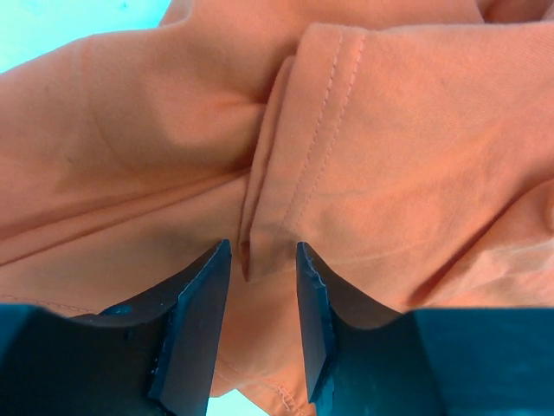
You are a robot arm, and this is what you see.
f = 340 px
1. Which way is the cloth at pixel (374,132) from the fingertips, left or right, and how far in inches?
Right 1.5 inches
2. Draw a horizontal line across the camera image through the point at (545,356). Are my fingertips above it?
Yes
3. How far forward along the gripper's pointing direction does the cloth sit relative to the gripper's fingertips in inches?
Approx. 0.3 inches
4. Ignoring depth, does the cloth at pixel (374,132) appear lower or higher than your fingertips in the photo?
Higher
